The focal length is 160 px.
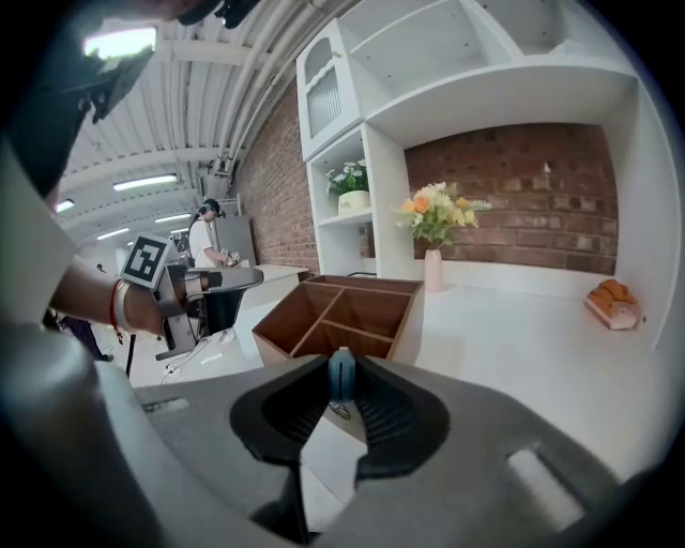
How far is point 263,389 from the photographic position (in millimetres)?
57

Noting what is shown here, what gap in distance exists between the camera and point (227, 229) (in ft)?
6.413

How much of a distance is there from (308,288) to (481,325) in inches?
13.43

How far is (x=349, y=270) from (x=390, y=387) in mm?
662

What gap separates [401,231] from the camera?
49.5cm

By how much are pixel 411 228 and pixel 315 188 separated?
1.290 feet

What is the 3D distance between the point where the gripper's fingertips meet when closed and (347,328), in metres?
0.060

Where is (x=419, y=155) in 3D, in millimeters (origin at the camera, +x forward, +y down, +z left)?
(524, -469, -303)

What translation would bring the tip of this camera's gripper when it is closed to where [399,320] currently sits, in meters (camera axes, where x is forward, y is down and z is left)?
(0.077, 0.004, -0.075)

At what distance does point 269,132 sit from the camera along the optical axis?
1.347 metres

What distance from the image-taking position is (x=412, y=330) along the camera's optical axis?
0.161 meters

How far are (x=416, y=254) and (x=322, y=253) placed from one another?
0.370 m

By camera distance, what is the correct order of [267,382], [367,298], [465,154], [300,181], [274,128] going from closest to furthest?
[267,382], [367,298], [465,154], [300,181], [274,128]

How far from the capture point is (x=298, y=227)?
130.3 centimetres

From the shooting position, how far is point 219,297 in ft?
0.653

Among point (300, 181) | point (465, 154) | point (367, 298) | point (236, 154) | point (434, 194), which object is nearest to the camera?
point (367, 298)

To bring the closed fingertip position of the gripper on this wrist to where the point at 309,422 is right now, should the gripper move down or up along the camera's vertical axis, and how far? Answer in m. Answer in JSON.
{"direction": "down", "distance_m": 0.034}

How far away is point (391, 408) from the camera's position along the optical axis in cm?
6.2

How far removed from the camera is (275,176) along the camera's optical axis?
140.3cm

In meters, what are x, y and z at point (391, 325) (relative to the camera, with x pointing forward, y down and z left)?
(0.193, 0.066, -0.061)

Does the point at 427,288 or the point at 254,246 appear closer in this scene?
the point at 427,288

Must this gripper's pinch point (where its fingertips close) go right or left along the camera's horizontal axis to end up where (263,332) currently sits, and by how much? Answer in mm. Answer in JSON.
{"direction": "left", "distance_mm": 110}

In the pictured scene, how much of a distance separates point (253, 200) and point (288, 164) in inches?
46.73

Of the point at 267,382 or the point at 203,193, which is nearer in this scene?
the point at 267,382

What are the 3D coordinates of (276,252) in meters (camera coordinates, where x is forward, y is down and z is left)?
(1.761, -0.243, 0.760)

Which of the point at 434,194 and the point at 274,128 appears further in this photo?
the point at 274,128

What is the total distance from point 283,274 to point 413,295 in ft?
3.815
